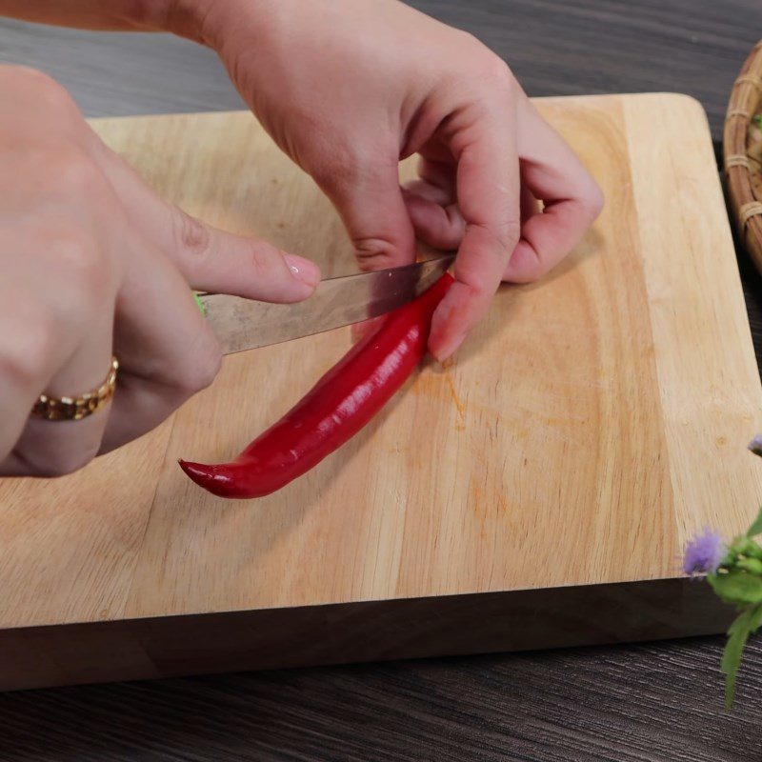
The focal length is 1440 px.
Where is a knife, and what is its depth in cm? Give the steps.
Position in the image: (318, 308)
Edge pixels: (215, 330), (450, 264)
Span in the image = sqrt((450 - 215)^2 + (330 - 264)^2) = 244 px
Physical span: about 7.0 cm
Depth = focal length * physical span / span in the image = 1440 * 7.0 / 244 = 41.3 cm
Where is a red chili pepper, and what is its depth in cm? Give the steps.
Position in the image: (330, 405)
Edge pixels: (220, 496), (451, 283)
Span in the image = sqrt((451 - 220)^2 + (496 - 283)^2) = 314 px
Physical span: about 9.2 cm
Depth = focal length * physical span / span in the image = 1440 * 9.2 / 314 = 42.2 cm
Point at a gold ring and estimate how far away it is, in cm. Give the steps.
Position in the image: (76, 403)
Edge pixels: (33, 417), (115, 385)
Span in the image = sqrt((115 - 33)^2 + (417 - 385)^2) = 88 px
Physical span: about 2.0 cm
Depth = focal length * physical span / span in the image = 1440 * 2.0 / 88 = 32.7 cm
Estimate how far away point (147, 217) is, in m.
0.36
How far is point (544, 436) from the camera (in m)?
0.43
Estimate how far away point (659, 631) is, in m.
0.42
